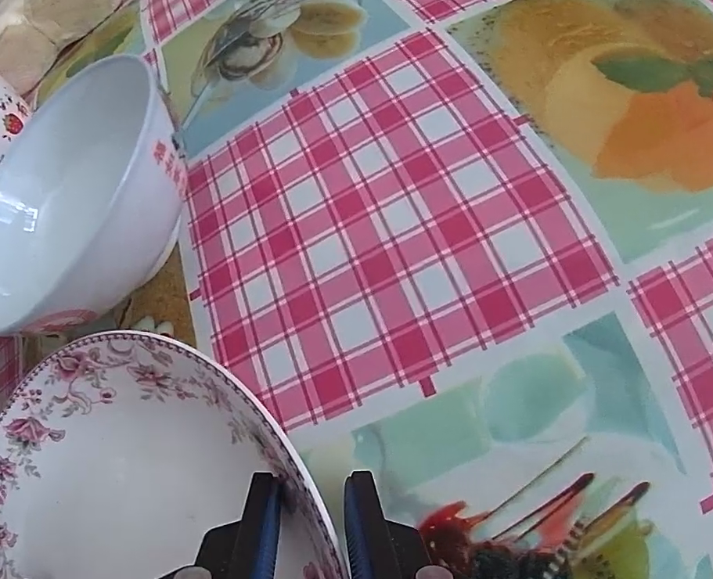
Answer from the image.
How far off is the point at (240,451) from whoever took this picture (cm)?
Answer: 13.4 cm
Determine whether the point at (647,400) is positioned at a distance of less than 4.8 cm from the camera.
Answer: No
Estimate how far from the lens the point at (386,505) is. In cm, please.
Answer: 11.8 cm
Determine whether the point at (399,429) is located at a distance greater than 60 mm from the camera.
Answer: Yes
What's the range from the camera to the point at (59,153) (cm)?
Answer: 17.9 cm
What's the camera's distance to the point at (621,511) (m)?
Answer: 0.095 m
